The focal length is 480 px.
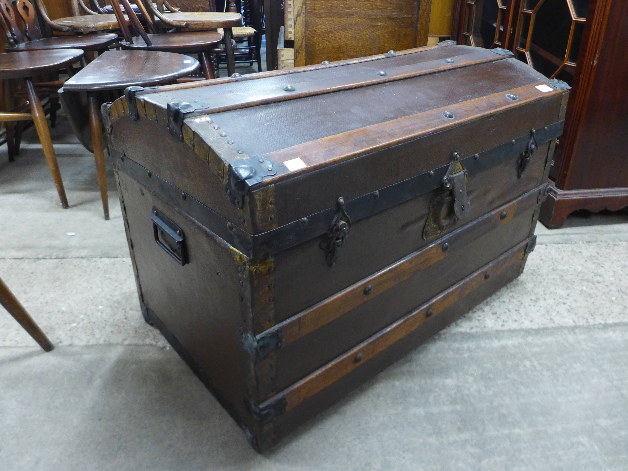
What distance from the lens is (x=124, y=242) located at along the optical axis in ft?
7.28

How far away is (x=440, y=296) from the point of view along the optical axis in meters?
1.53

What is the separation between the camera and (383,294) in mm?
1331

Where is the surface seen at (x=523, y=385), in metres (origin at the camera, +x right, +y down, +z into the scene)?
(0.64, 0.46, 1.45)

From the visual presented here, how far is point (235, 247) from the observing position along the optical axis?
1010mm

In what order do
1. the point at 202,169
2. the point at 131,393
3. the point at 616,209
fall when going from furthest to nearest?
the point at 616,209 > the point at 131,393 > the point at 202,169

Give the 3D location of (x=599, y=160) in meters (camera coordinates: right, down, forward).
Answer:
(1.33, -0.35, 2.20)

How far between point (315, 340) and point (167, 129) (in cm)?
61

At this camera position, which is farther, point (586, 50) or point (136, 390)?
point (586, 50)

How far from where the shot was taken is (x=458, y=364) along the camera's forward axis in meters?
1.54

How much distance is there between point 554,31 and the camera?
2.12 m

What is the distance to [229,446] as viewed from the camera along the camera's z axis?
127 centimetres

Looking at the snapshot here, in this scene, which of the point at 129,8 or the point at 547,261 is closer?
the point at 547,261

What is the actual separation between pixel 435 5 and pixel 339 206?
8.31 ft

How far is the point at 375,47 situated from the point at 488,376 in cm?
194

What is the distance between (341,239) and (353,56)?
75.9 inches

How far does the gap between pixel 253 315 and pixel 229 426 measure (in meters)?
0.47

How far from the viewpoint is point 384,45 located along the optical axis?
8.88 feet

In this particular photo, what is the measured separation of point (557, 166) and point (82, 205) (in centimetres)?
240

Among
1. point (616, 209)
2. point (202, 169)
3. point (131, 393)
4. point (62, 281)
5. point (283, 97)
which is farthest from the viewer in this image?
point (616, 209)

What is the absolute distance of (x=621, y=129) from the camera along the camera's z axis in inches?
84.2

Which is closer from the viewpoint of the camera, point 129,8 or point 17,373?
point 17,373

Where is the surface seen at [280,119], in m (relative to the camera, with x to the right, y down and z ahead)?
(-0.08, -0.27, 1.12)
